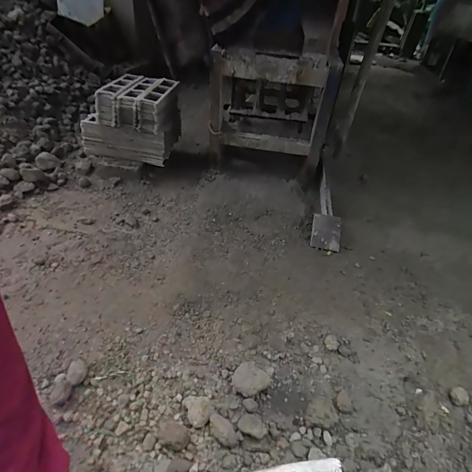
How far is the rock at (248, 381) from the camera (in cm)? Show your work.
Endpoints: (237, 367), (266, 388)
Real size ≈ 9.6 cm
Apparent size = √((266 − 237)² + (388 − 367)²) = 36 px
Focal length ≈ 320 px
Distance = focal length × real size / apparent size = 320 × 9.6 / 36 = 85.3 cm
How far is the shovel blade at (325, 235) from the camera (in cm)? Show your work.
Endpoints: (328, 215), (324, 249)
Real size ≈ 14.3 cm
Apparent size = √((328 − 324)² + (249 − 215)²) = 34 px
Distance = focal length × real size / apparent size = 320 × 14.3 / 34 = 134.6 cm
